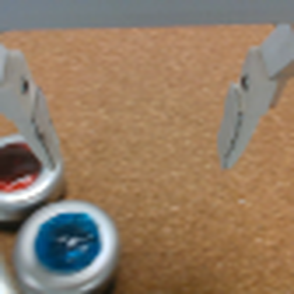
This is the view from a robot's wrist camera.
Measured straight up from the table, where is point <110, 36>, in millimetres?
0
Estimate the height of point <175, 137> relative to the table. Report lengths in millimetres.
0
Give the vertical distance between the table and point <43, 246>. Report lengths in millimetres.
44
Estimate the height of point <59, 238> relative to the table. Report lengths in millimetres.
43
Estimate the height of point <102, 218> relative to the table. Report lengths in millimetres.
37
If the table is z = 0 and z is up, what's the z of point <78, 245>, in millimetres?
41
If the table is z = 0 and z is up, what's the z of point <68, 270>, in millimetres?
41
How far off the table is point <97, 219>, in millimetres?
39
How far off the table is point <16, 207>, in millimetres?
30
